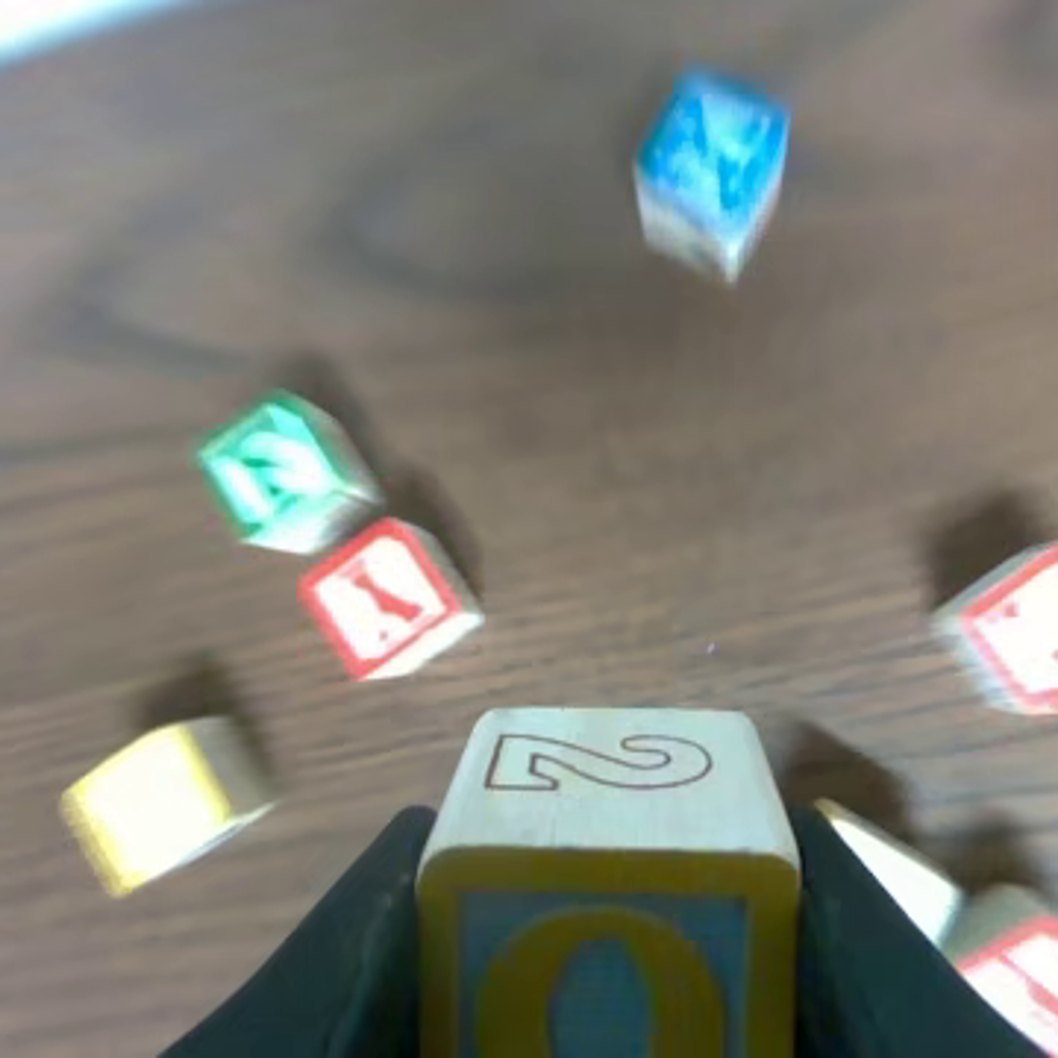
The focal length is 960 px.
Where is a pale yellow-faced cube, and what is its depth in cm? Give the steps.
Location: (177, 792)
Edges: (133, 741), (199, 856)
Size in the image = √((199 − 133)² + (856 − 741)²) = 133 px
Actual size ≈ 3.3 cm
Depth = focal length × actual size / size in the image = 960 × 3.3 / 133 = 23.8 cm
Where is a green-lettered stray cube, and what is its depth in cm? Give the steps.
Location: (280, 459)
Edges: (232, 518), (344, 438)
Size in the image = √((344 − 232)² + (518 − 438)²) = 138 px
Actual size ≈ 3.5 cm
Depth = focal length × actual size / size in the image = 960 × 3.5 / 138 = 24.3 cm
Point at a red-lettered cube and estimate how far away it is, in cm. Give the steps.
Location: (386, 598)
Edges: (329, 642), (447, 560)
Size in the image = √((447 − 329)² + (642 − 560)²) = 144 px
Actual size ≈ 3.5 cm
Depth = focal length × actual size / size in the image = 960 × 3.5 / 144 = 23.3 cm
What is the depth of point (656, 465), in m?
0.260
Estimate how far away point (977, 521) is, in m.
0.250
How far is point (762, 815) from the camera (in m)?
0.079
